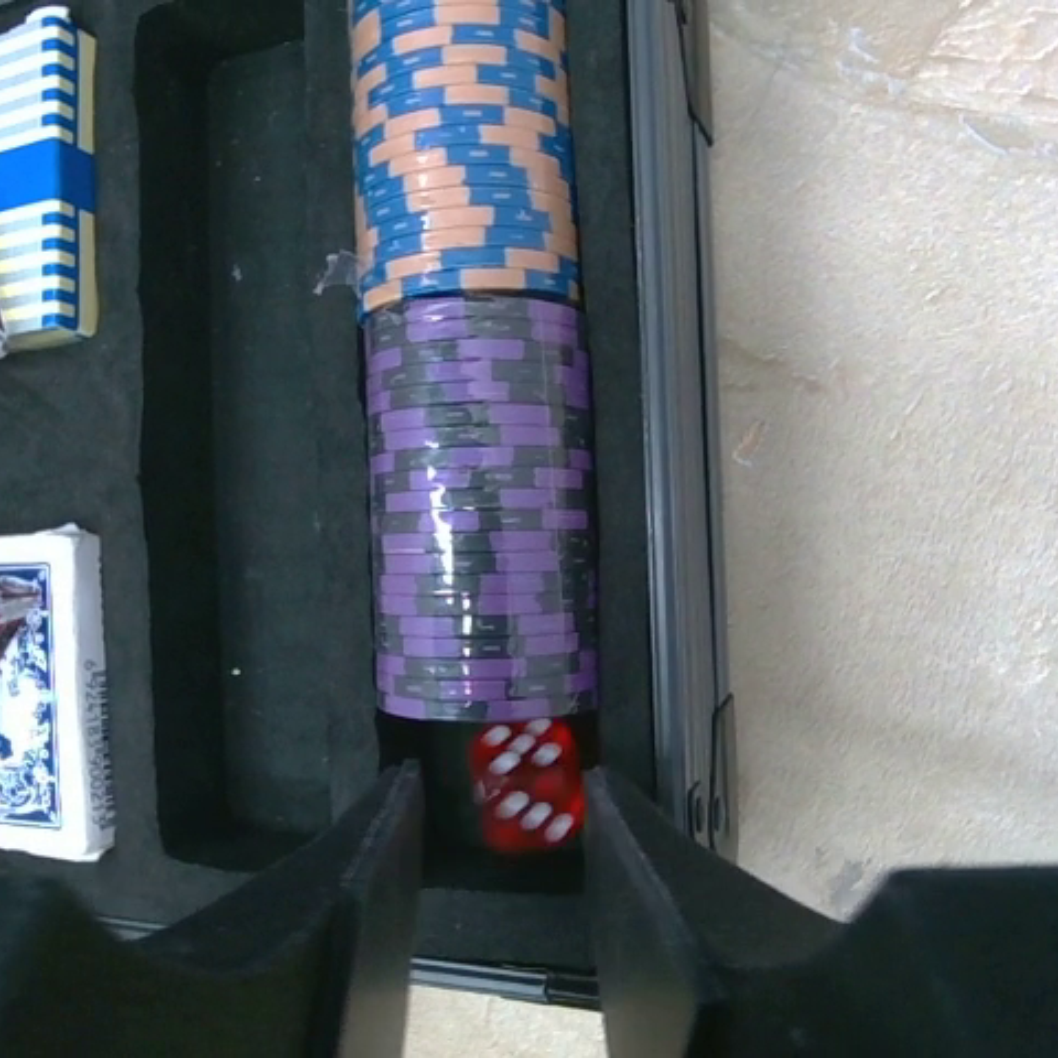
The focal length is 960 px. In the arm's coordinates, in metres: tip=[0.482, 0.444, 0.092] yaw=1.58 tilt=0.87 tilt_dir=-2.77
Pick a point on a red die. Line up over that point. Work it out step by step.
Red die: pixel (530, 783)
Where the gripper would land: (543, 758)
Gap right in the picture ≈ -0.003 m
Gap up in the picture ≈ -0.005 m
Picture right, in the arm's axes = (cos(yaw), sin(yaw)) = (cos(1.58), sin(1.58)) = (-0.009, 1.000)
Picture up, in the arm's axes = (-sin(yaw), cos(yaw)) = (-1.000, -0.009)
Move = gap right × picture right + gap up × picture up = -0.003 × (-0.009, 1.000) + (-0.005) × (-1.000, -0.009) = (0.005, -0.003) m
Goal = tip + move = (0.482, 0.444) + (0.005, -0.003) = (0.487, 0.441) m
Distance to move = √(0.005² + (-0.003)²) = 0.006 m
Lined up before the move (within 0.02 m)? 0.006 < 0.02, so yes
